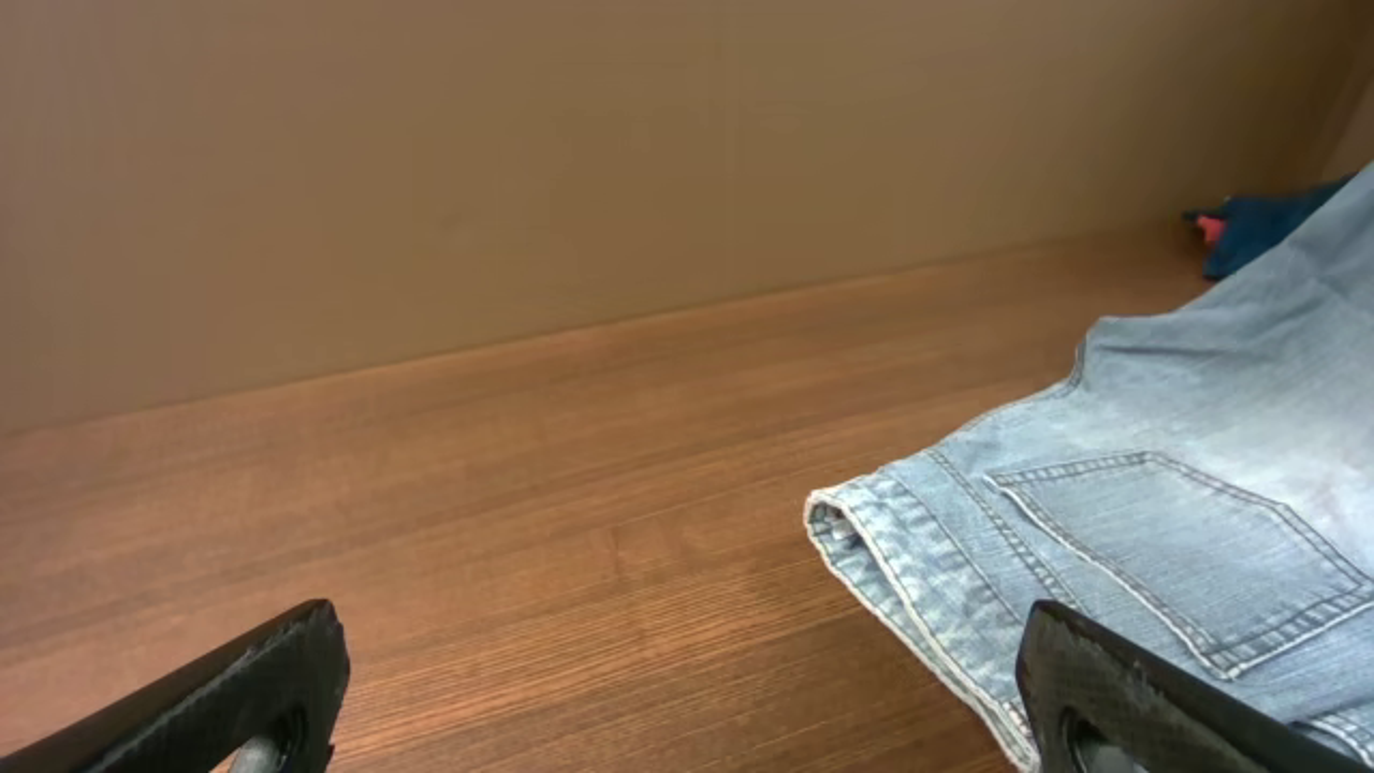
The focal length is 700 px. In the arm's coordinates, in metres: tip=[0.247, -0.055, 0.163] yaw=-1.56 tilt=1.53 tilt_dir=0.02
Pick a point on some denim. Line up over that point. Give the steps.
Denim: at (1151, 494)
Where the gripper would land: below the picture
Error right in the picture ≈ 0.238 m
Error up in the picture ≈ 0.233 m
Picture right, in the arm's axes = (cos(yaw), sin(yaw)) = (cos(-1.56), sin(-1.56)) = (0.011, -1.000)
Picture up, in the arm's axes = (-sin(yaw), cos(yaw)) = (1.000, 0.011)
Move = error right × picture right + error up × picture up = 0.238 × (0.011, -1.000) + 0.233 × (1.000, 0.011) = (0.236, -0.235) m
New position = tip + move = (0.247, -0.055) + (0.236, -0.235) = (0.483, -0.290) m
Length of the move = √(0.236² + (-0.235)²) = 0.333 m
Lined up before the move (within 0.02 m)? 0.333 ≥ 0.02, so no
